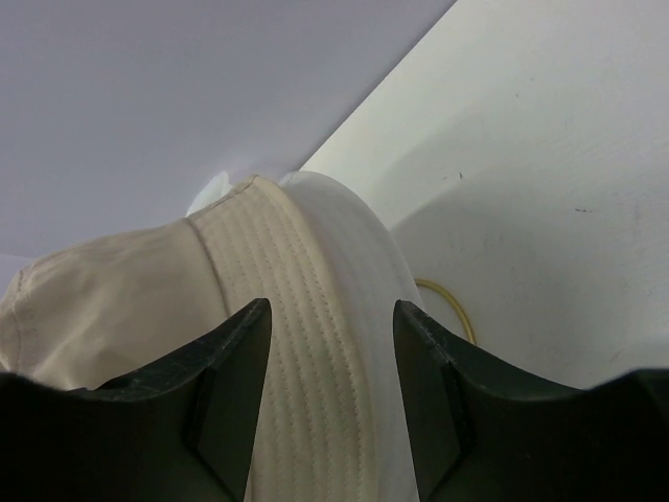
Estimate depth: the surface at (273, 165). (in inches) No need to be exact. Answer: 24 inches, roughly.
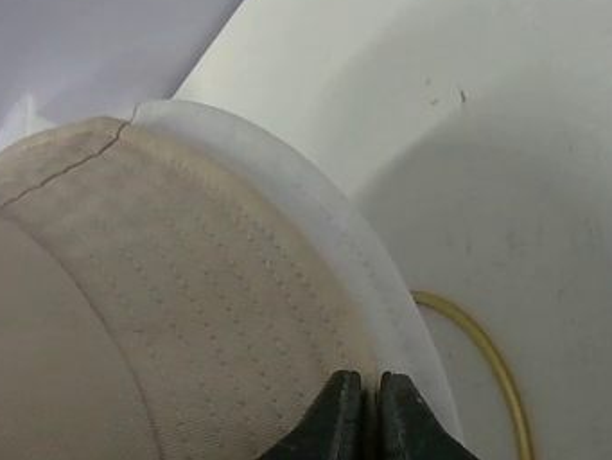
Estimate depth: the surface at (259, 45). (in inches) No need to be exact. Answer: 17 inches, roughly.
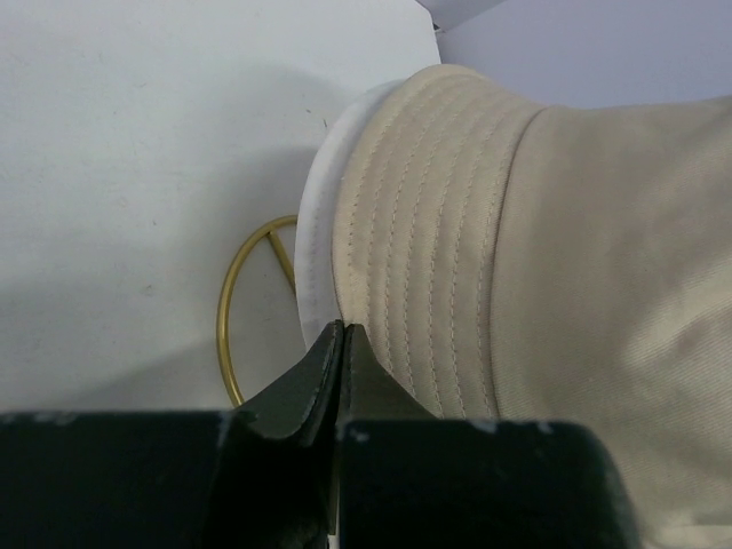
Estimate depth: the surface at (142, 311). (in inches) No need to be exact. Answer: 7 inches, roughly.
